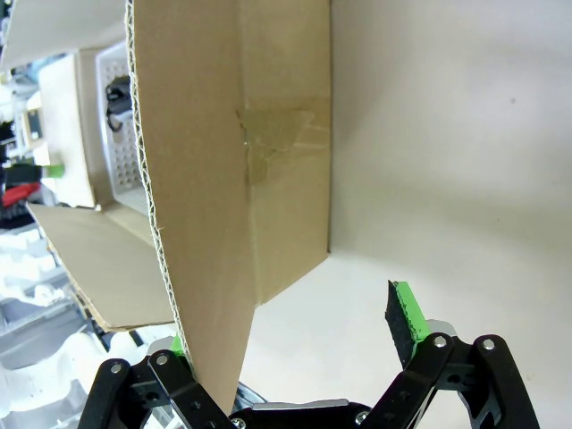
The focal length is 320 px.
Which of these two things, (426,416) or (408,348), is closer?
(408,348)

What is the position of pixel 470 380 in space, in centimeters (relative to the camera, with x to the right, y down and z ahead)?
(6.2, 5.3, 8.7)

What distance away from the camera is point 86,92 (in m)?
0.39

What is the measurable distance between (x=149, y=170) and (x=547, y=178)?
23.1cm

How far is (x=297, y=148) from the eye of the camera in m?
0.22

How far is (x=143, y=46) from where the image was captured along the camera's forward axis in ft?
0.29

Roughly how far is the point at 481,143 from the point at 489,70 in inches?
2.06

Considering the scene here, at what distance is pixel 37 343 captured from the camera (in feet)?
10.90

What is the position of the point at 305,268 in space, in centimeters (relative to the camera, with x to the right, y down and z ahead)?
(1.7, 4.0, 27.5)

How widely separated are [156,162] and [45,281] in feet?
8.99

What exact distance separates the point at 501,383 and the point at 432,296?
197mm

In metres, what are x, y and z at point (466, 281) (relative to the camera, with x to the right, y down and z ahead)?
(0.145, 0.048, 0.232)

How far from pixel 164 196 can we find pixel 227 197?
1.99 inches

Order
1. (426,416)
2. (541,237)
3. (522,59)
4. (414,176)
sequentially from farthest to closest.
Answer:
(426,416) > (414,176) > (541,237) > (522,59)

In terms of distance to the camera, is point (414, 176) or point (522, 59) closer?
point (522, 59)

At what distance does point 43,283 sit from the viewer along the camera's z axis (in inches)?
80.13

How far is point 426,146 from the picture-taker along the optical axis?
0.729ft

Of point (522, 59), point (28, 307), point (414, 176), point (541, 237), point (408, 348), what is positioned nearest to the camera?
point (408, 348)

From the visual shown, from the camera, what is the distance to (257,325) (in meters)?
0.45

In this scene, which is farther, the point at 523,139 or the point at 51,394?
the point at 51,394

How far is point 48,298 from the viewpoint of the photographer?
6.782ft

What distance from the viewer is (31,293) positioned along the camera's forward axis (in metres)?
1.95

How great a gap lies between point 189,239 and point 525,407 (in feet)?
0.41
